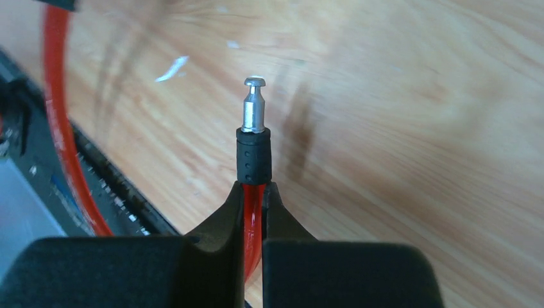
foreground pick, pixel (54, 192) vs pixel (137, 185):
Pixel (137, 185).
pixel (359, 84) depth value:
5 in.
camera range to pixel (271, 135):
6 in.
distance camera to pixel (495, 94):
4 in.
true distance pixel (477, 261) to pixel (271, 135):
4 in.
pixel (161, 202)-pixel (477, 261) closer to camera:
Pixel (477, 261).
